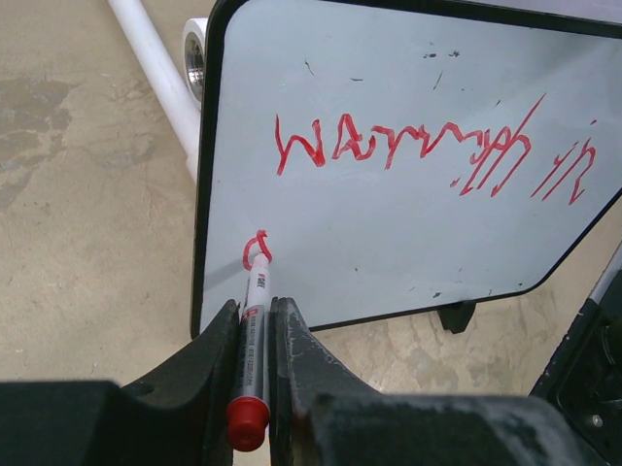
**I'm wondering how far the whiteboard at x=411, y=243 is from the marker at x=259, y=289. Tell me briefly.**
Best guess: 0.139 metres.

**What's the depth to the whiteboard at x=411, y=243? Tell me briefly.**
I'd say 0.261 metres.

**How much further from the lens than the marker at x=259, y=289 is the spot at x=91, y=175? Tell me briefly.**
That's about 0.149 metres.

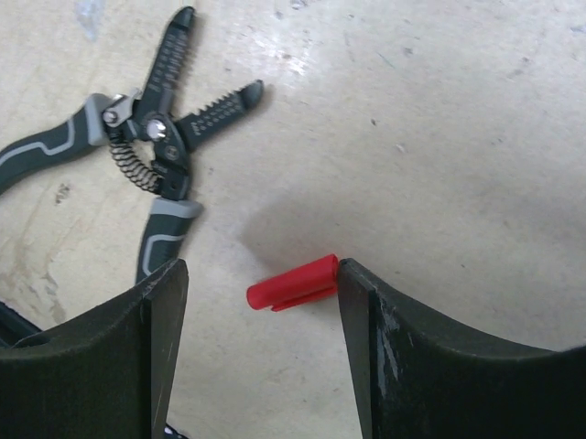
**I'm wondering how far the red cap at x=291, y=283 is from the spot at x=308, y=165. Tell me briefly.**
Best guess: 0.048 metres.

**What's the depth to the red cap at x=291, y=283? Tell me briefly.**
I'd say 0.161 metres.

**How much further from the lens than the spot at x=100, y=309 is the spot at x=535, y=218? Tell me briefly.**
That's about 0.047 metres.

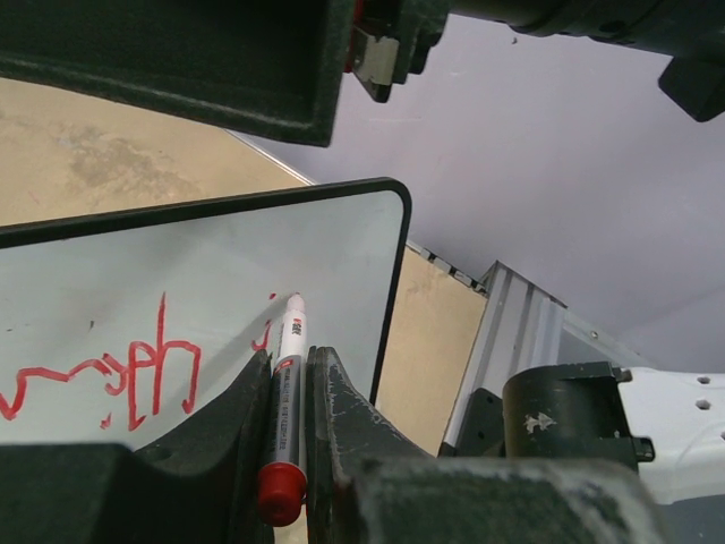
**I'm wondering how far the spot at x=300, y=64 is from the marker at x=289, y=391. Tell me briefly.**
Best guess: 0.066 metres.

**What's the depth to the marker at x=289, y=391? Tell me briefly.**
I'd say 0.105 metres.

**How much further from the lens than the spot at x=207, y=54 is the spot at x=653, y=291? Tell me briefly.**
That's about 0.470 metres.

